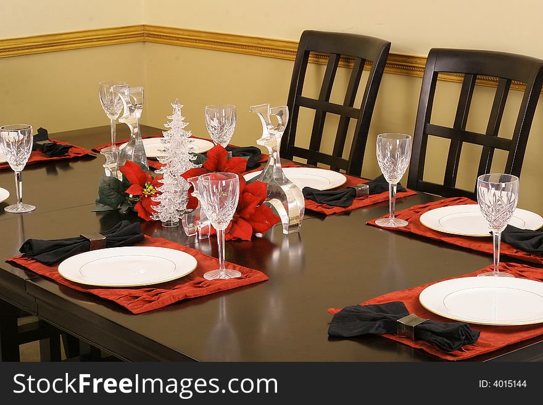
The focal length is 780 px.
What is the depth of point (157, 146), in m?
2.428
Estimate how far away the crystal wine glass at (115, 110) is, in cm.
224.0
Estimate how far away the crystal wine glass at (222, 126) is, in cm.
206.8
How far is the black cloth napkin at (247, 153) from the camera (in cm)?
228.9
